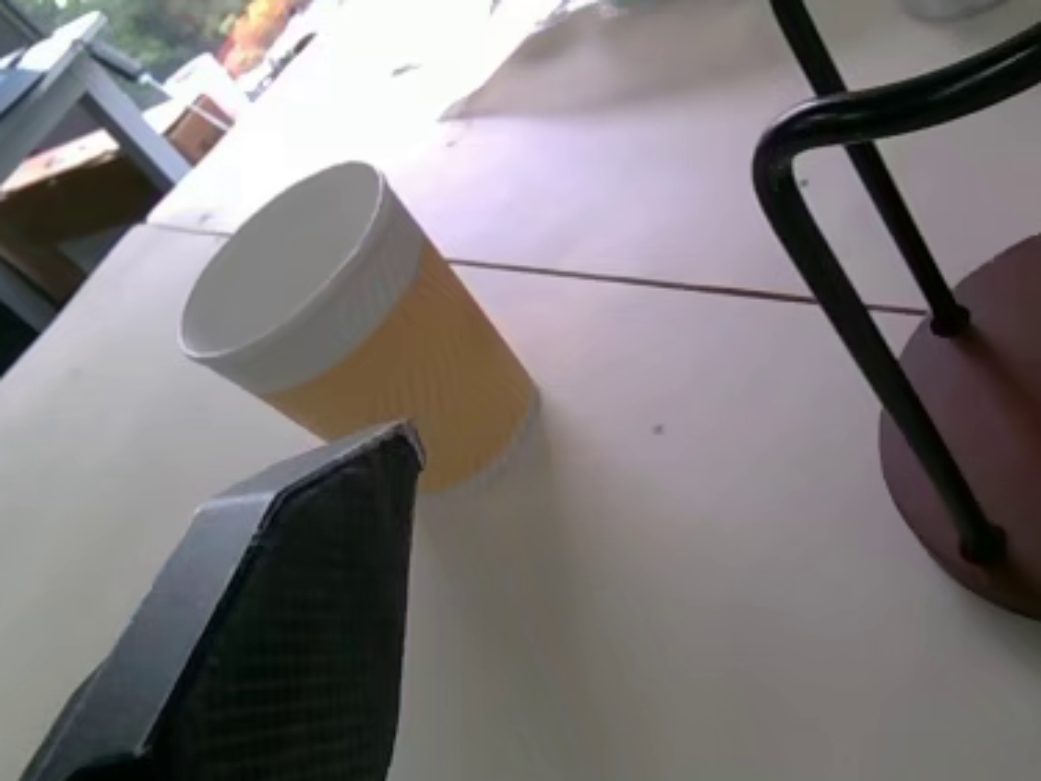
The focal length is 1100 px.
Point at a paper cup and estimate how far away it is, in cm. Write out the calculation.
Position in the image: (330, 311)
Opposite edges: (279, 409), (455, 279)
Span in pixels = √((455 − 279)² + (409 − 279)²) = 219 px
Real span ≈ 6.1 cm
Depth = focal length × real span / span in pixels = 1100 × 6.1 / 219 = 30.6 cm
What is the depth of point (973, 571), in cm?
21.0
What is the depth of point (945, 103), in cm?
13.3
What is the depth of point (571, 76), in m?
0.494
